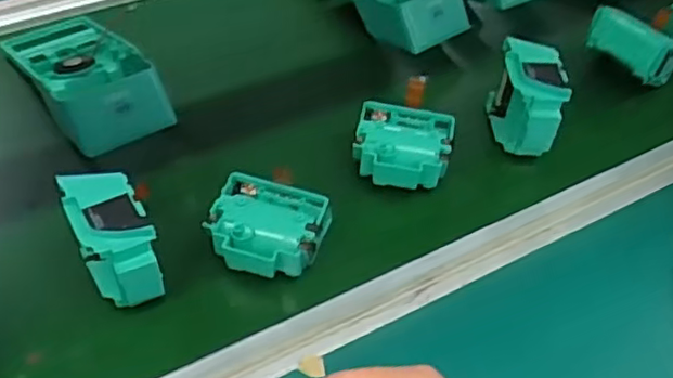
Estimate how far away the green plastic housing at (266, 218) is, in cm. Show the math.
Opposite edges: (208, 213), (321, 244)
True size: about 8.1 cm
Size in the image = sqrt((321 - 208)^2 + (244 - 213)^2) = 117 px
Focal length: about 700 px
Depth = focal length * true size / size in the image = 700 * 8.1 / 117 = 48.5 cm
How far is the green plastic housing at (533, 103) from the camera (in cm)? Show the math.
Opposite edges: (542, 44), (511, 155)
True size: about 9.3 cm
Size in the image = sqrt((542 - 511)^2 + (155 - 44)^2) = 115 px
Depth = focal length * true size / size in the image = 700 * 9.3 / 115 = 56.6 cm
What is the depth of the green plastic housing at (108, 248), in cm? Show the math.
Opposite edges: (91, 173), (141, 304)
True size: about 9.0 cm
Size in the image = sqrt((141 - 91)^2 + (304 - 173)^2) = 140 px
Depth = focal length * true size / size in the image = 700 * 9.0 / 140 = 45.0 cm
